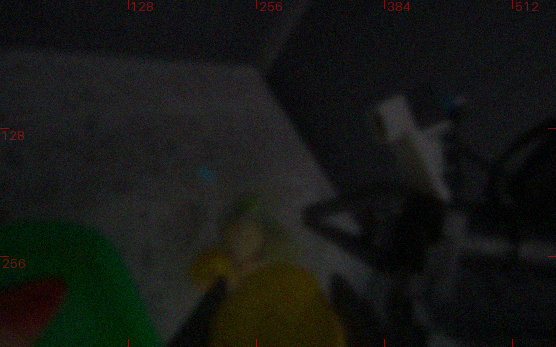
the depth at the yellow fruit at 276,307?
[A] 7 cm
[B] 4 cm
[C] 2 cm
A
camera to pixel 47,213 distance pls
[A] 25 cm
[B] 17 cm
A
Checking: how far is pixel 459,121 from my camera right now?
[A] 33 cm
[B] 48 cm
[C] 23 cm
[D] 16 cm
D
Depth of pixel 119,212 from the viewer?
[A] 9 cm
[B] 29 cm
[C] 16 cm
B
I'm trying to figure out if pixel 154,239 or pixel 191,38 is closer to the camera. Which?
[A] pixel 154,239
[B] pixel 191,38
A
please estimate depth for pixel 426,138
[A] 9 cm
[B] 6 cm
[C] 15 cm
C
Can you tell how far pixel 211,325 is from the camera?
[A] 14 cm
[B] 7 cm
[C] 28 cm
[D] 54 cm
B
